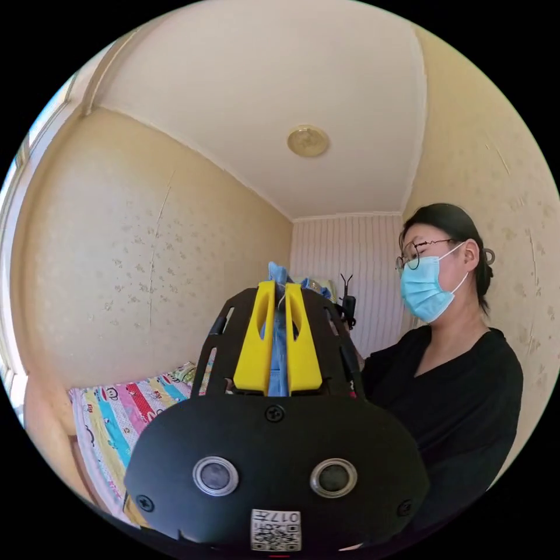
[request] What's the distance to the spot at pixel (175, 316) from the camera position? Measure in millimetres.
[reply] 1464 millimetres
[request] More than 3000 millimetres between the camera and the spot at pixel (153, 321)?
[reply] no
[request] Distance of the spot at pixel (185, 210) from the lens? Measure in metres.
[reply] 1.463 metres
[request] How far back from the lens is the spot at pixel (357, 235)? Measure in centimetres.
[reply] 254.2 centimetres
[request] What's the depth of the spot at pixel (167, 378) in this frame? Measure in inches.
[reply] 48.3 inches
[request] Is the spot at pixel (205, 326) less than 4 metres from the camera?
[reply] yes
